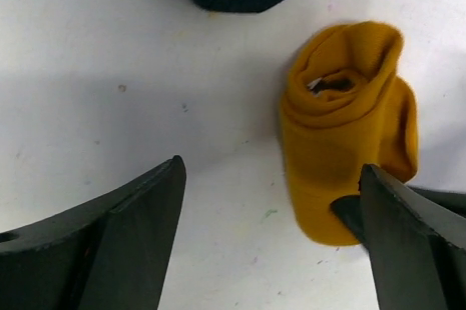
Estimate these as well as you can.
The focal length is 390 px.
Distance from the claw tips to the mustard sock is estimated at 4cm.
